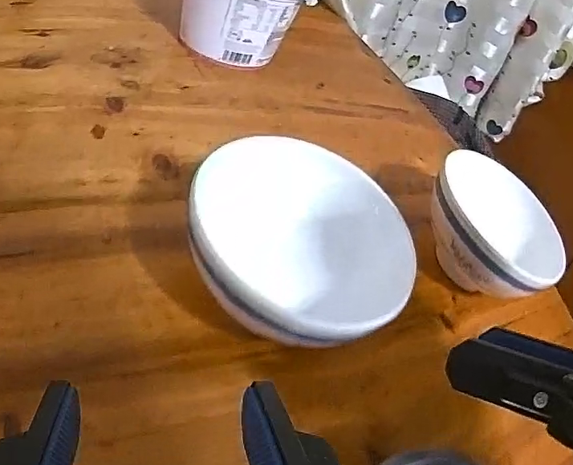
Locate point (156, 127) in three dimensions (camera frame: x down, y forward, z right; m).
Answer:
(-0.073, 0.324, -0.086)

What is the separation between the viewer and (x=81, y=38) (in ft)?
1.212

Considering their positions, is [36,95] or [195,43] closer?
[36,95]

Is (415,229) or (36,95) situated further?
(415,229)

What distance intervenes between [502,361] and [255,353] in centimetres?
12.5

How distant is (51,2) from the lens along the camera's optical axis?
401 mm

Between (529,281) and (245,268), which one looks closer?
(245,268)

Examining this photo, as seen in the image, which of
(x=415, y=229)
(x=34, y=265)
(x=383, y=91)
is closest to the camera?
(x=34, y=265)

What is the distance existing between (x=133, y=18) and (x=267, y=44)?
13.3cm

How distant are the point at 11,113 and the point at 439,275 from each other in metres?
0.313

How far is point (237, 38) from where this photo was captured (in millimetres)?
390

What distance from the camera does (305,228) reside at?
0.261 meters

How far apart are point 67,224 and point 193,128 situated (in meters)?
0.127

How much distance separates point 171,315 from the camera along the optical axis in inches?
9.24

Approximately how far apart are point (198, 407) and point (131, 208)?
0.394 ft

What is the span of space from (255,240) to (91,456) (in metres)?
0.119

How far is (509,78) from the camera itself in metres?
0.924

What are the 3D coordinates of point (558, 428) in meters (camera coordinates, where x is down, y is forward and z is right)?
(0.060, 0.136, 0.095)

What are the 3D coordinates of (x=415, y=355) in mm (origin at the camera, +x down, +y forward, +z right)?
(71, 284, 80)

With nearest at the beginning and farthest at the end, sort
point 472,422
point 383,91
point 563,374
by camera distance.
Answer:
point 563,374 → point 472,422 → point 383,91

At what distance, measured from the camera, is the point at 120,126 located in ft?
1.021

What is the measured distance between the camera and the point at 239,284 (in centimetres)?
18.9

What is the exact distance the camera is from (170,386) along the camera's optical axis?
211mm
